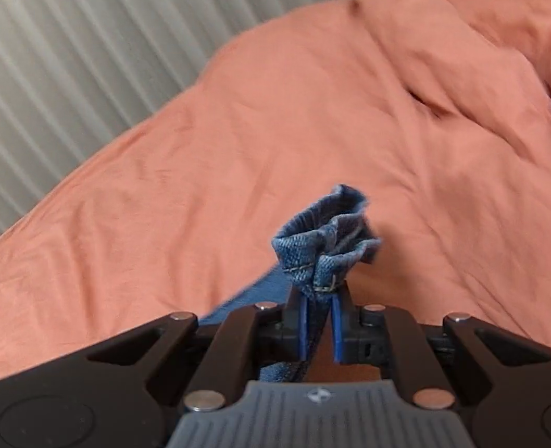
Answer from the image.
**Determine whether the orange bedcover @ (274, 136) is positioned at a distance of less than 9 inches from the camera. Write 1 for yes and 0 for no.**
0

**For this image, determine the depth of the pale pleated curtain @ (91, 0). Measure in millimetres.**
Roughly 1117 millimetres.

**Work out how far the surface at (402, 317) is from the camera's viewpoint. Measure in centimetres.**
I'd estimate 9.0 centimetres.

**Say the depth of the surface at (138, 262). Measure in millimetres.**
Roughly 472 millimetres.

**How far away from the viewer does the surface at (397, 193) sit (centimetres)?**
About 30.5 centimetres from the camera.

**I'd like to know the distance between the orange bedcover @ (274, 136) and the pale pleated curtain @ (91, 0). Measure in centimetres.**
Approximately 116.6 centimetres.

